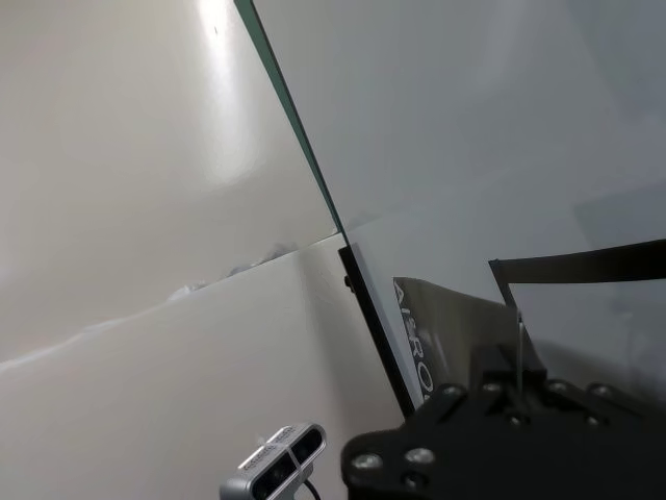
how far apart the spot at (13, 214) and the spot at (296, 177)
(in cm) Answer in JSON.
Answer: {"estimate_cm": 50.5}
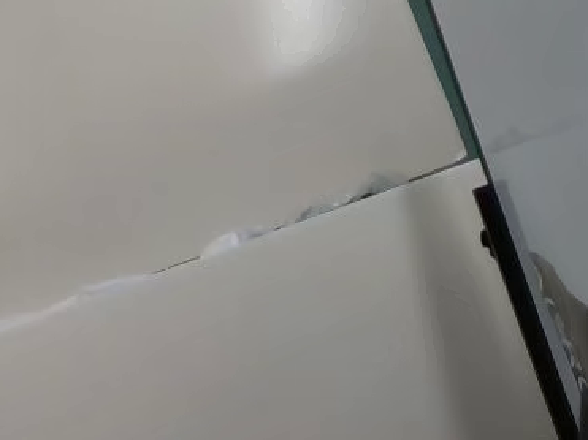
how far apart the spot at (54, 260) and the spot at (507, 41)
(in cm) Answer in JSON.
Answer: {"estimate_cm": 67.3}
